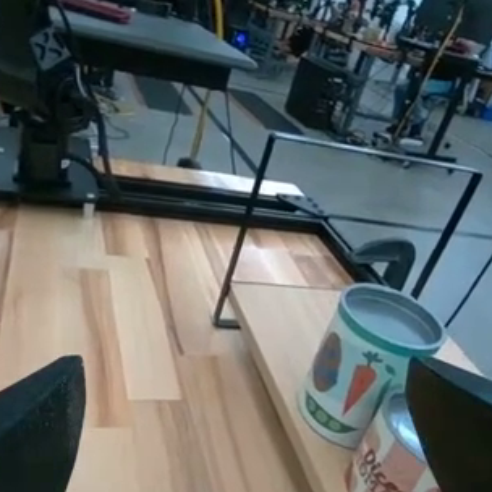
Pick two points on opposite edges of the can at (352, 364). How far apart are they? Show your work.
True size ~ 10.0 cm
Edge pixels: (307, 419), (409, 298)
Size in the image = sqrt((409 - 307)**2 + (419 - 298)**2) = 158 px
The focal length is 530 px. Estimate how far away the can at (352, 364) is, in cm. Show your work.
Depth = focal length * true size / size in the image = 530 * 10.0 / 158 = 33.5 cm
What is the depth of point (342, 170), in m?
3.551
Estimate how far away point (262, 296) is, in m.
0.460
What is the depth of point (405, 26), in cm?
361.7
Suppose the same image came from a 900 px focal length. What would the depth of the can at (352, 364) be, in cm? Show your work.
Depth = focal length * true size / size in the image = 900 * 10.0 / 158 = 57.0 cm
